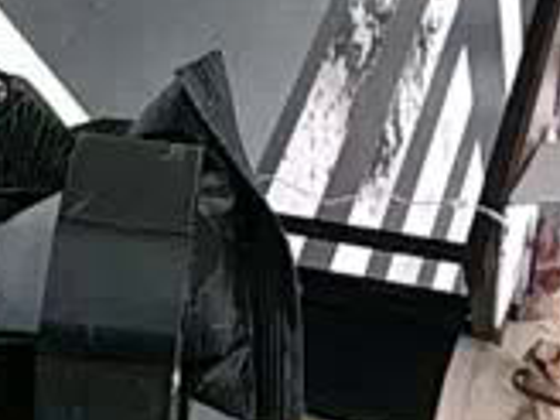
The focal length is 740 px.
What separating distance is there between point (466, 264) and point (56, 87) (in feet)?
2.938

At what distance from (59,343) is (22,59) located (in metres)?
0.446

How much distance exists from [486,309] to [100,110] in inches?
38.33

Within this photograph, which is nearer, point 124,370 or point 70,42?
point 124,370

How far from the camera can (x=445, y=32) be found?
13.799ft

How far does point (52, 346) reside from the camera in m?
0.134

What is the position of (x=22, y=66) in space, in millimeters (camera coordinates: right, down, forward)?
(-180, -100, 538)

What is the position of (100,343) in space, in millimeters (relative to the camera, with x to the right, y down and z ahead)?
(-32, 24, 135)

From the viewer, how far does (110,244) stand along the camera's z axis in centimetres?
13.6

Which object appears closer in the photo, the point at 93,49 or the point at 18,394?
the point at 18,394

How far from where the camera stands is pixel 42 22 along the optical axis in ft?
5.126

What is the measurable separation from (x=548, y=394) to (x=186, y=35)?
1.277 m

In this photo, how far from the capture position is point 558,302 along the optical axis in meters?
1.596

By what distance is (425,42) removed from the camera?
388.7 centimetres

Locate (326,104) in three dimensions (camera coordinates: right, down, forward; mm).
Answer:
(180, -400, 2866)

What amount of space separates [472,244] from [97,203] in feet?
3.935

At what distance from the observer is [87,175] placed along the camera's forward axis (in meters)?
0.138

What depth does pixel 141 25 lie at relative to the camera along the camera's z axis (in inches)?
72.35

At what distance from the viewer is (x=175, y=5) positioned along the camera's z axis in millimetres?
1949

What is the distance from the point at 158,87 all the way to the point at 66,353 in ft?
6.048

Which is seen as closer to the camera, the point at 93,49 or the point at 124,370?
the point at 124,370
